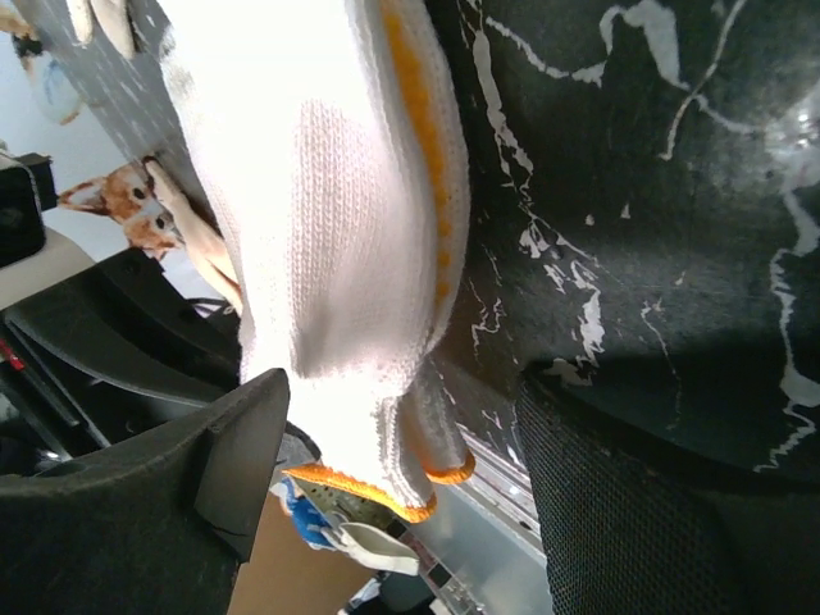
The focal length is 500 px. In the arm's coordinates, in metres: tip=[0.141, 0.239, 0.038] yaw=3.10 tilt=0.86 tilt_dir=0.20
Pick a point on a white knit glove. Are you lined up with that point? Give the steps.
White knit glove: at (335, 176)
Going straight down, the gripper lands at: (402, 379)
Offset right in the image ≈ -0.027 m
Offset up in the image ≈ 0.058 m
Image right, in the arm's axes = (cos(yaw), sin(yaw)) = (cos(3.10), sin(3.10)) = (-0.999, 0.042)
Image up, in the arm's axes = (-sin(yaw), cos(yaw)) = (-0.042, -0.999)
Move = offset right × image right + offset up × image up = -0.027 × (-0.999, 0.042) + 0.058 × (-0.042, -0.999) = (0.025, -0.059) m
New position = tip + move = (0.141, 0.239) + (0.025, -0.059) = (0.166, 0.180) m
Length of the move = √(0.025² + (-0.059)²) = 0.064 m
Lined up (within 0.02 m)? 0.064 ≥ 0.02, so no
